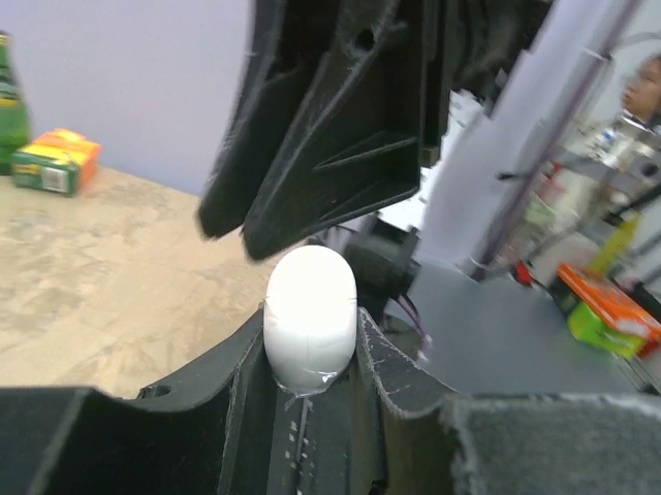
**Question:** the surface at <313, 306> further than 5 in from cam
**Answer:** no

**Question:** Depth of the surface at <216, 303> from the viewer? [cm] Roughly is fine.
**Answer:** 49 cm

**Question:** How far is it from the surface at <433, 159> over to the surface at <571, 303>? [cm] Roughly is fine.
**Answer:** 70 cm

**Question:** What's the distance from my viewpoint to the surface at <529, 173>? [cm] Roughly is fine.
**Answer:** 69 cm

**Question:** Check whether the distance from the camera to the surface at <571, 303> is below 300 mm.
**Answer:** no

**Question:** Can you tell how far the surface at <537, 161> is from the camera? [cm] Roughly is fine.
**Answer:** 67 cm

